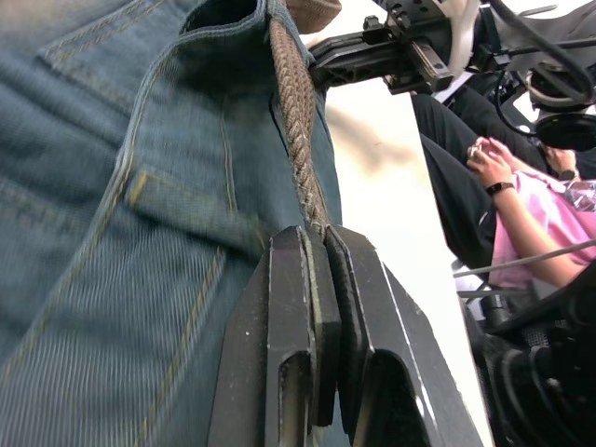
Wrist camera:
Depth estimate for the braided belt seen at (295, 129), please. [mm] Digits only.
102
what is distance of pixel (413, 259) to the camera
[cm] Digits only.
22.2
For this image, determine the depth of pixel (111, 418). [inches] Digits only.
3.8
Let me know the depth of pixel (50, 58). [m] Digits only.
0.151
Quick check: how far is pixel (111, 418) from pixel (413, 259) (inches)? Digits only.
7.0
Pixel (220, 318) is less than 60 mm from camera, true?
no
